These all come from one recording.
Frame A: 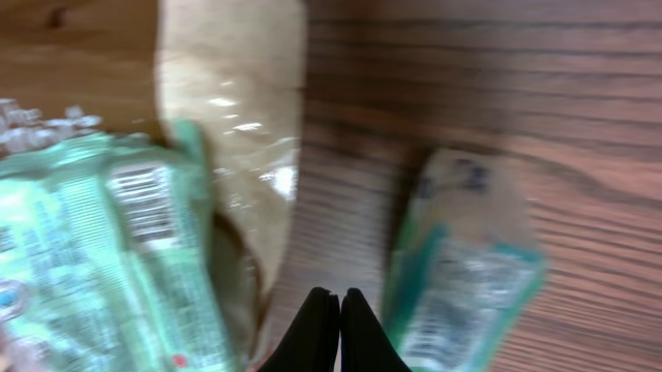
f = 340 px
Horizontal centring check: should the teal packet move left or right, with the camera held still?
left

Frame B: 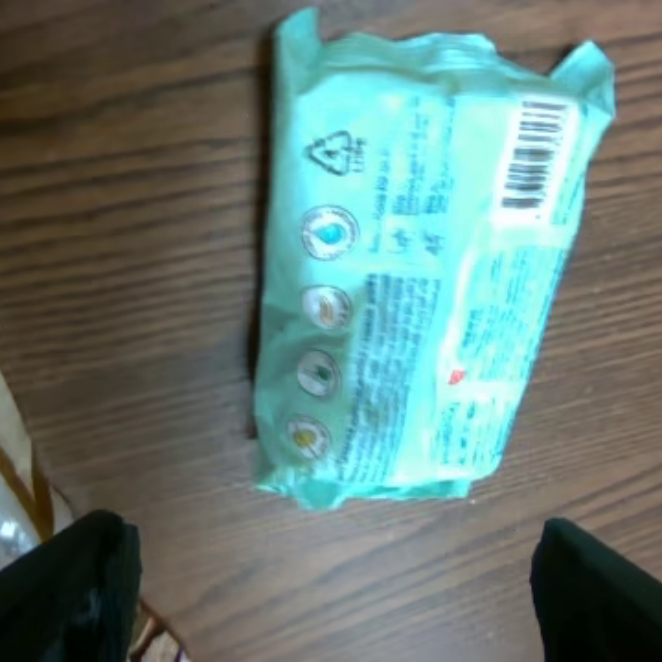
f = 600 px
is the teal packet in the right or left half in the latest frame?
right

